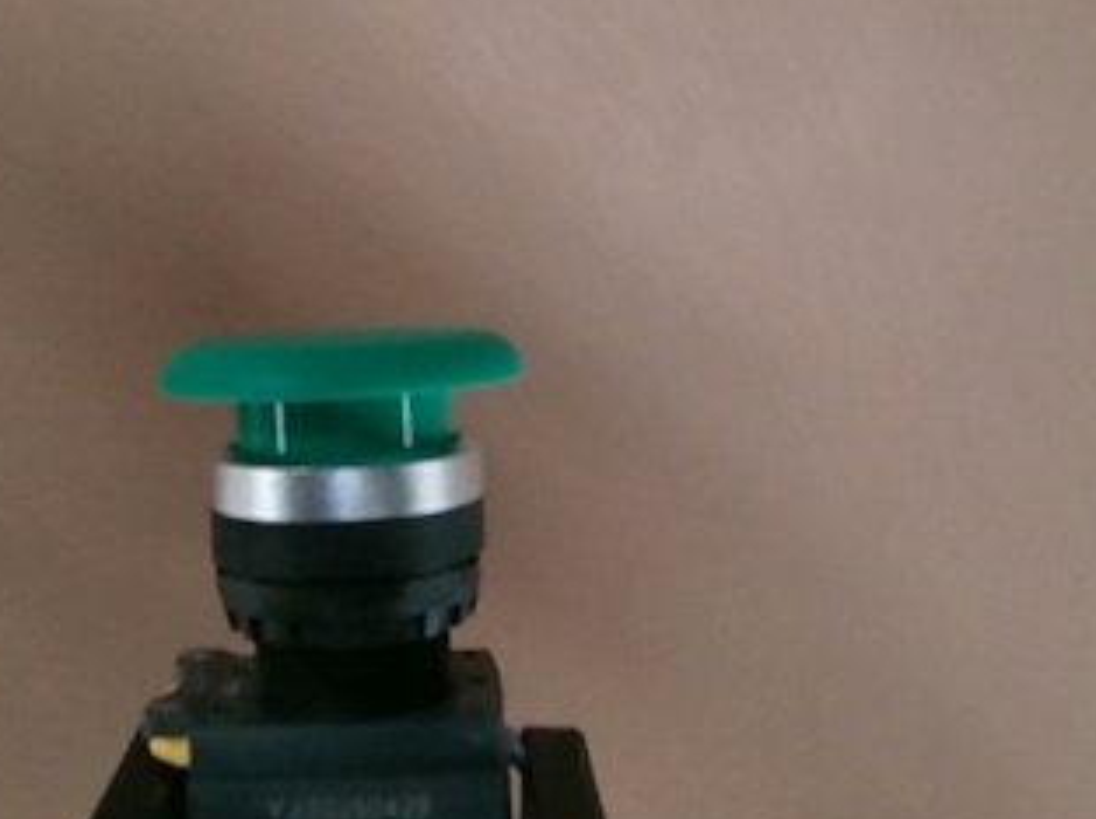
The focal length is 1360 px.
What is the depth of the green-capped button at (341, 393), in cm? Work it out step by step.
Actual size ≈ 1.3 cm
Edges: (341, 334), (341, 463)
Size in pixels = 463 − 334 = 129 px
Distance from the camera = focal length × actual size ÷ size in pixels = 1360 × 1.3 ÷ 129 = 13.7 cm
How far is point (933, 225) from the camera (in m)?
0.286
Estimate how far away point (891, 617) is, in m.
0.301
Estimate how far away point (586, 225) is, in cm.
28.7
